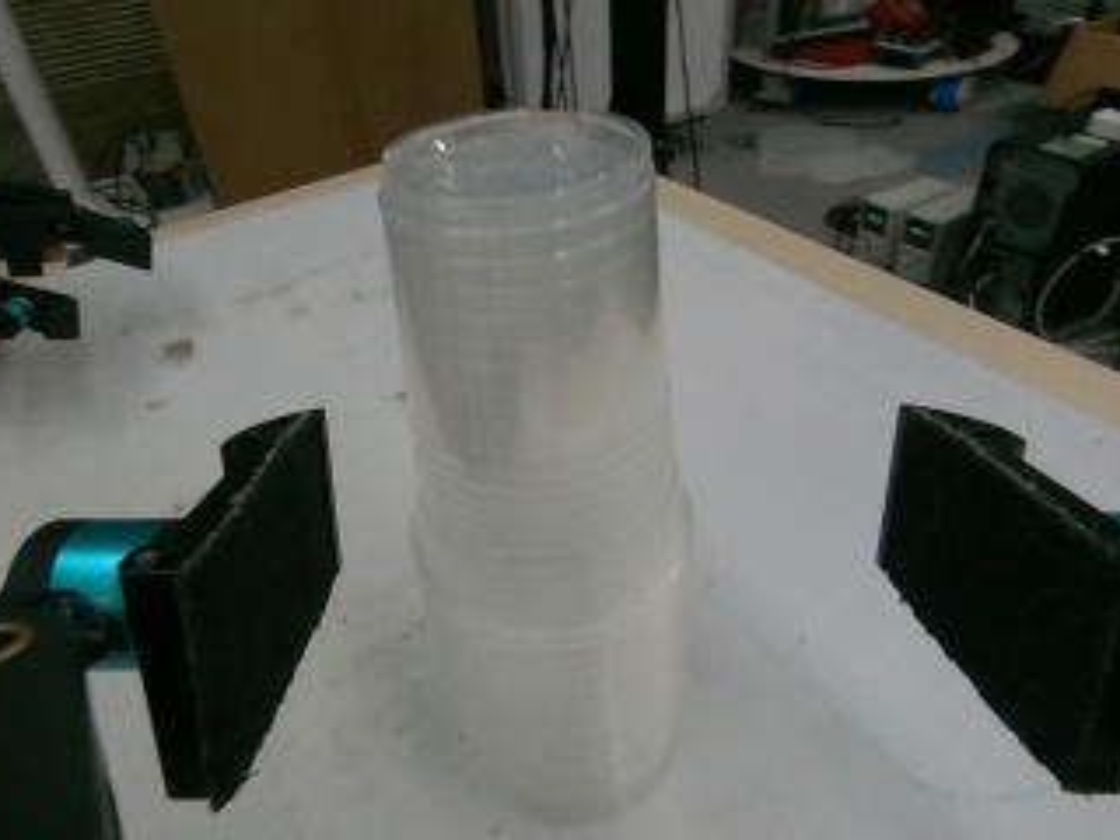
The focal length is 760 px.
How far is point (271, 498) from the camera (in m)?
0.083
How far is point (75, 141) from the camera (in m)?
2.088
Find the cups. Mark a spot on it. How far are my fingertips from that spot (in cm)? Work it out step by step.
Where the fingertips would meet: pixel (588, 463), depth ~ 11.2 cm
Cups: pixel (540, 456), depth ~ 14.2 cm
Ahead = object depth - fingertip depth = 14.2 - 11.2 = 3.0 cm
Right of the fingertips ~ -0.6 cm
Down from the fingertips ~ 0.1 cm
Distance = sqrt(ahead**2 + right**2 + down**2) = sqrt(3.0**2 + (-0.6)**2 + 0.1**2) = 3.1 cm
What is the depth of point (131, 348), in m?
0.460
